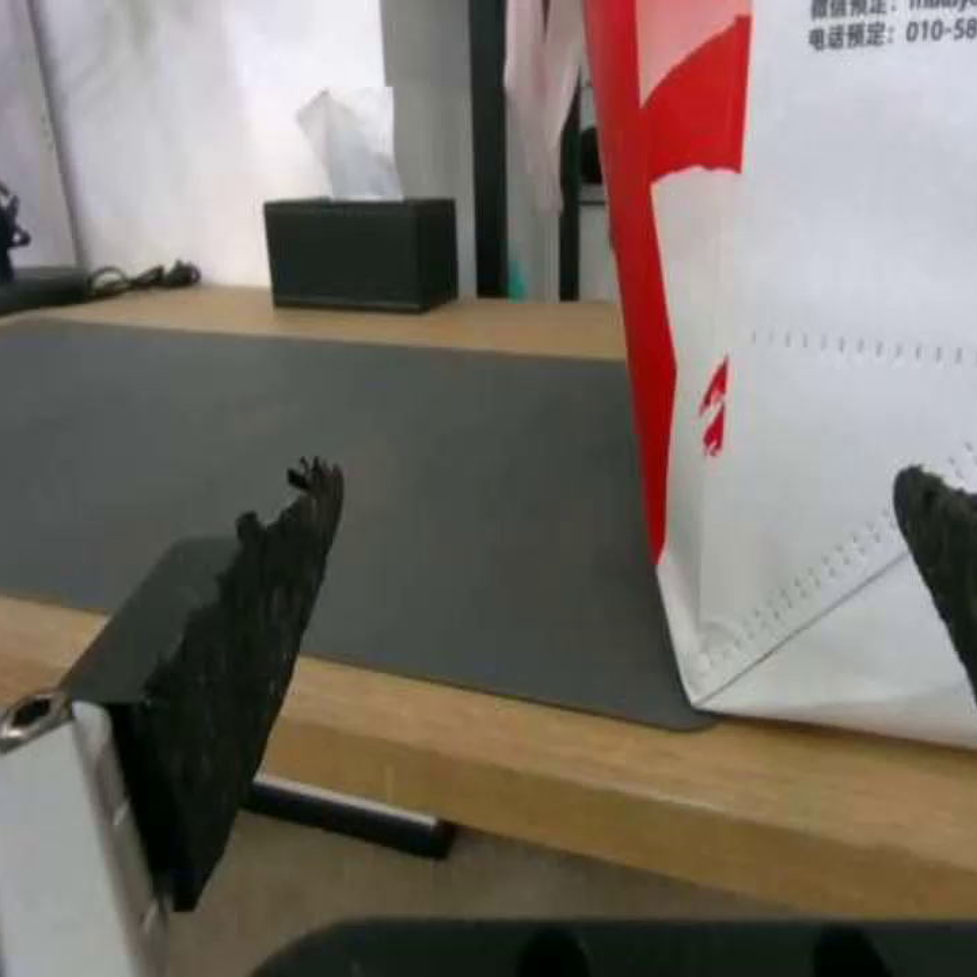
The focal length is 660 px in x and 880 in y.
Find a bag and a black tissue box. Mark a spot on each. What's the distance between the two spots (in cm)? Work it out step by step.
Bag: at (911, 225), depth ~ 19.2 cm
Black tissue box: at (381, 255), depth ~ 78.0 cm
Difference in the image plane ~ 35.0 cm
Depth difference = 78.0 - 19.2 = 58.8 cm
Total distance = sqrt(difference in the image plane**2 + depth difference**2) = sqrt(35.0**2 + 58.8**2) = 68.4 cm
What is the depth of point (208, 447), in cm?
45.7
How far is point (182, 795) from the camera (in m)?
0.079
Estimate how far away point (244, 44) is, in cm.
88.6
